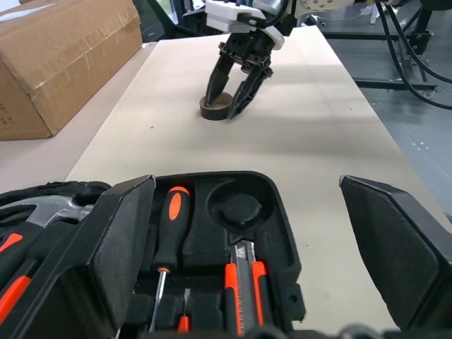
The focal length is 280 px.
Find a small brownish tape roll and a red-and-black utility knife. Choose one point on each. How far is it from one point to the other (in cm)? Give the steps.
Small brownish tape roll: pixel (215, 107), depth ≈ 38.4 cm
Red-and-black utility knife: pixel (241, 279), depth ≈ 18.2 cm
Gap across the image ≈ 16.0 cm
Depth gap = 38.4 - 18.2 = 20.2 cm
Distance = sqrt(gap across the image^2 + depth gap^2) = sqrt(16.0^2 + 20.2^2) = 25.8 cm
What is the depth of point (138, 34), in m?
0.657
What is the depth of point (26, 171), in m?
0.341
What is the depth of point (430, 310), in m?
0.062
